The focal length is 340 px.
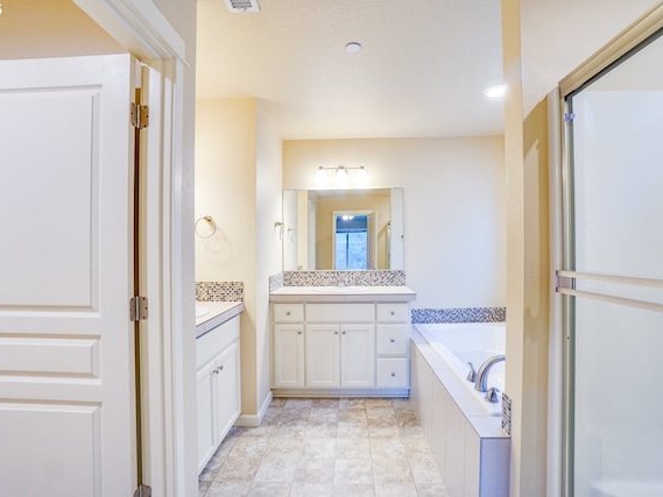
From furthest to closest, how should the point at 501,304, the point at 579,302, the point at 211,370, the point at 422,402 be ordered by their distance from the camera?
the point at 501,304
the point at 422,402
the point at 211,370
the point at 579,302

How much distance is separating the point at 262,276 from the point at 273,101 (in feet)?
4.35

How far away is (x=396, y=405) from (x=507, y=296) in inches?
72.0

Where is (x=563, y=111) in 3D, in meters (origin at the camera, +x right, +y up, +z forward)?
(0.77, 0.46, 1.16)

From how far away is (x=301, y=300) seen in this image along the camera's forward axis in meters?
2.86

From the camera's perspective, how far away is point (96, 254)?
115 cm

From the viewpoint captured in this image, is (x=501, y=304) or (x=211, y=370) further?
(x=501, y=304)

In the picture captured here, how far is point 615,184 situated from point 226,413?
2255 mm

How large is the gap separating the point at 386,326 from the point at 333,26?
2152 mm

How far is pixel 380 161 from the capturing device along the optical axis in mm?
3421

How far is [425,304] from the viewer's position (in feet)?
11.1

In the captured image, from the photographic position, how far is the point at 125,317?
1.15m

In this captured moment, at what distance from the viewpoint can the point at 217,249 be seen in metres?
2.48

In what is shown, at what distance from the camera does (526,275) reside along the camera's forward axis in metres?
1.18

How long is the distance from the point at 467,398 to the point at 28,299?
1.87 m

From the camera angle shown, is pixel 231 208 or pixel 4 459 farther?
pixel 231 208

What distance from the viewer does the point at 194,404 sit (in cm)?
137

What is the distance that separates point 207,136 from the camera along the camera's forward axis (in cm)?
249

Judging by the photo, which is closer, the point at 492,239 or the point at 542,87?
the point at 542,87

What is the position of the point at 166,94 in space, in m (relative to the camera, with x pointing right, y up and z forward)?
(-0.58, 0.54, 1.19)

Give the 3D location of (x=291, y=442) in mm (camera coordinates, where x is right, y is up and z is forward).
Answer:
(-261, -1267, 2215)

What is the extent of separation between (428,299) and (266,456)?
6.65ft

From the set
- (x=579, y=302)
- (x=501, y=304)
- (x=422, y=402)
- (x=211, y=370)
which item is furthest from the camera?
(x=501, y=304)
